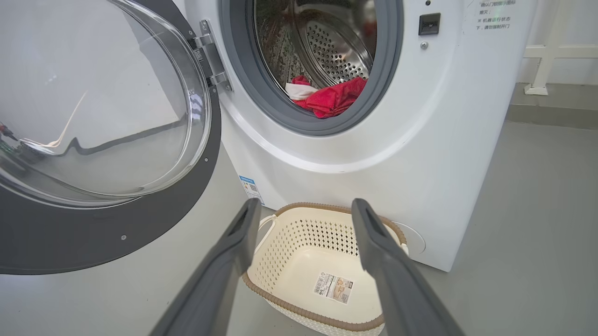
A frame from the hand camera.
- Can you tell how far the raised step seen at (551, 111) is from the camera? Use meters. A rough figure will do.
= 0.80
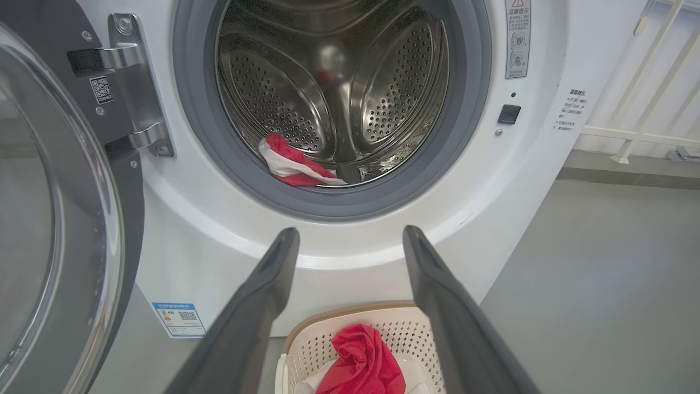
- Can you tell how far the surface at (436, 98) is from the camera? Use meters. A rough figure will do.
= 0.34
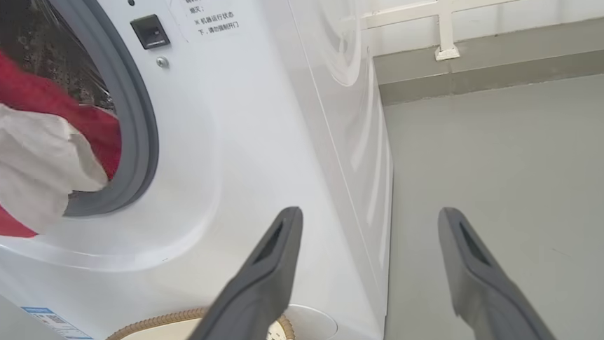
- Can you tell how far the surface at (345, 294) is from the camera? Use meters. A rough figure will do.
= 0.41
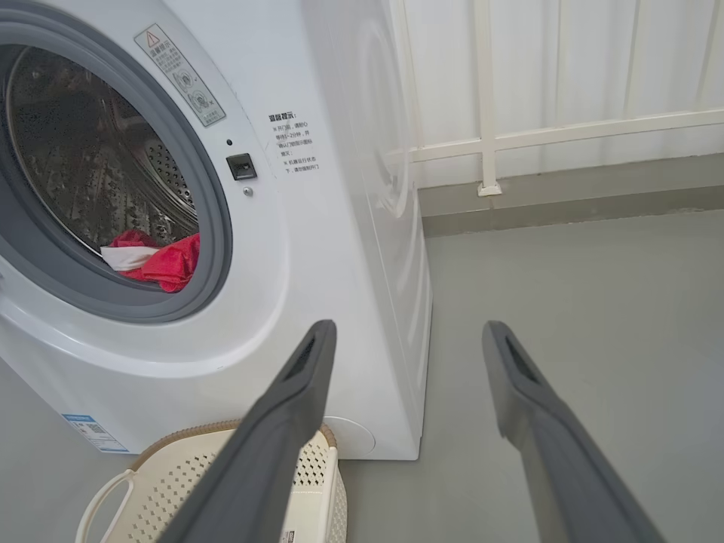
- Can you tell how far the white railing seen at (631, 124) is from the camera? Use meters. A rough figure will do.
= 1.08
